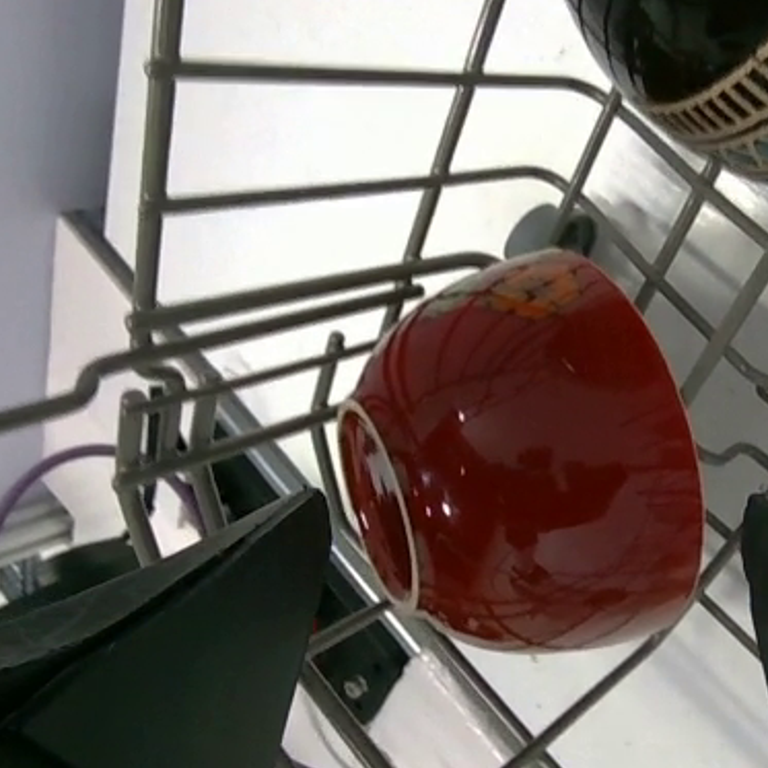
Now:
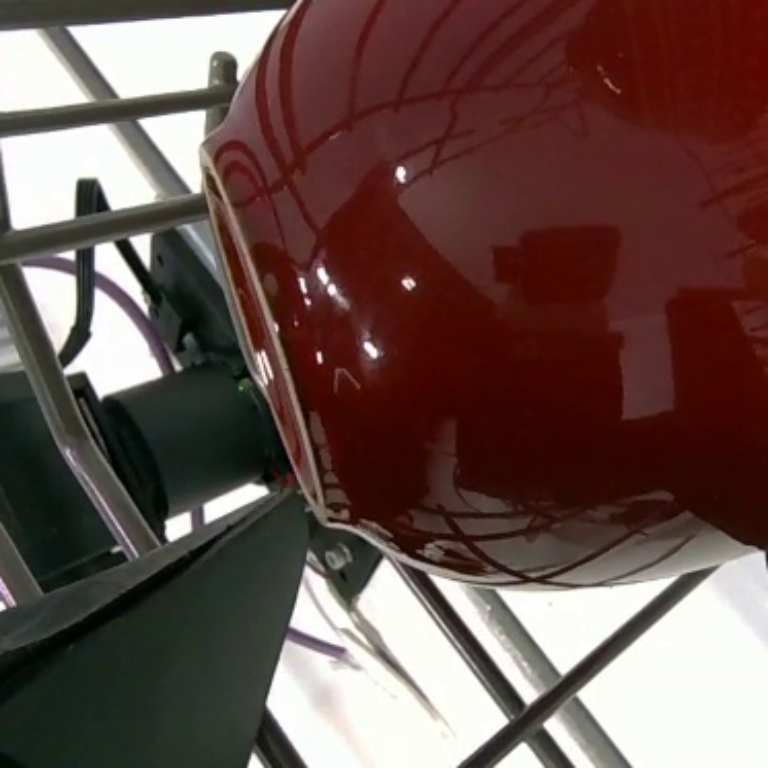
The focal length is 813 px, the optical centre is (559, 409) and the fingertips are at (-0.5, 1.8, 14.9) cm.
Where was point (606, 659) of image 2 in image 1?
[576, 715]
